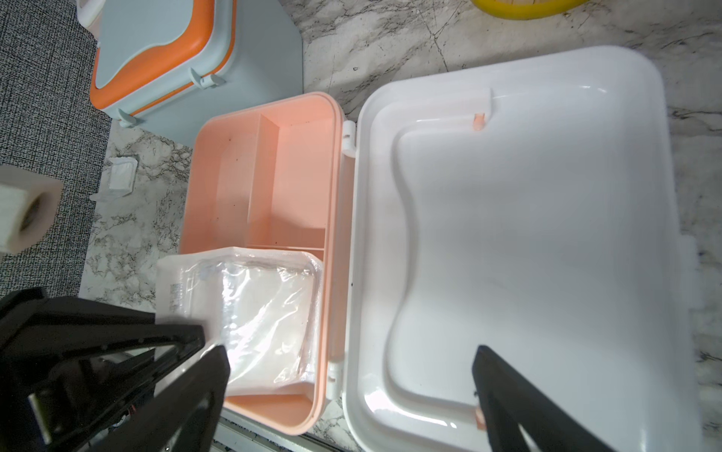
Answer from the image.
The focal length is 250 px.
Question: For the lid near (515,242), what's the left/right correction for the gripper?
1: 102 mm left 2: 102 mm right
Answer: 2: 102 mm right

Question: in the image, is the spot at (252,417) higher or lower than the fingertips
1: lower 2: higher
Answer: 1: lower

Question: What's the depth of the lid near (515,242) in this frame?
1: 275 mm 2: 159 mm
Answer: 2: 159 mm

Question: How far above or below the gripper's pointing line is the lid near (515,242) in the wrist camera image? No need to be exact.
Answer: 5 mm up

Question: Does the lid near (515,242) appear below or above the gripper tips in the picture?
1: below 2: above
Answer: 2: above

